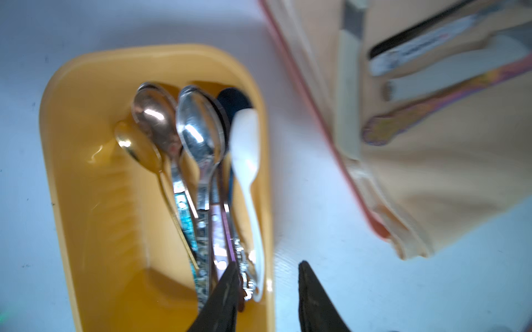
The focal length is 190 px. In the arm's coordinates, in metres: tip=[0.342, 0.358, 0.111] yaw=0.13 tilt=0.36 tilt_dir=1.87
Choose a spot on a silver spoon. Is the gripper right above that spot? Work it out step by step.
Silver spoon: pixel (199, 126)
Going straight down, the gripper lands at: (271, 206)
Error right in the image ≈ -0.055 m
Error up in the image ≈ 0.073 m
Image right, in the arm's axes = (cos(yaw), sin(yaw)) = (cos(0.13), sin(0.13)) = (0.992, 0.130)
Image up, in the arm's axes = (-sin(yaw), cos(yaw)) = (-0.130, 0.992)
Move = error right × image right + error up × image up = -0.055 × (0.992, 0.130) + 0.073 × (-0.130, 0.992) = (-0.064, 0.065) m
Target = tip + move = (0.342, 0.358) + (-0.064, 0.065) = (0.278, 0.423) m
Length of the move = √((-0.064)² + 0.065²) = 0.091 m
Lined up (within 0.02 m)? 0.091 ≥ 0.02, so no
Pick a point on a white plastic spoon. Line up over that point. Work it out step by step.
White plastic spoon: pixel (244, 143)
Going straight down, the gripper lands at: (271, 206)
Error right in the image ≈ -0.019 m
Error up in the image ≈ 0.061 m
Image right, in the arm's axes = (cos(yaw), sin(yaw)) = (cos(0.13), sin(0.13)) = (0.992, 0.130)
Image up, in the arm's axes = (-sin(yaw), cos(yaw)) = (-0.130, 0.992)
Move = error right × image right + error up × image up = -0.019 × (0.992, 0.130) + 0.061 × (-0.130, 0.992) = (-0.027, 0.058) m
Target = tip + move = (0.342, 0.358) + (-0.027, 0.058) = (0.315, 0.416) m
Length of the move = √((-0.027)² + 0.058²) = 0.064 m
Lined up already (within 0.02 m)? 0.064 ≥ 0.02, so no
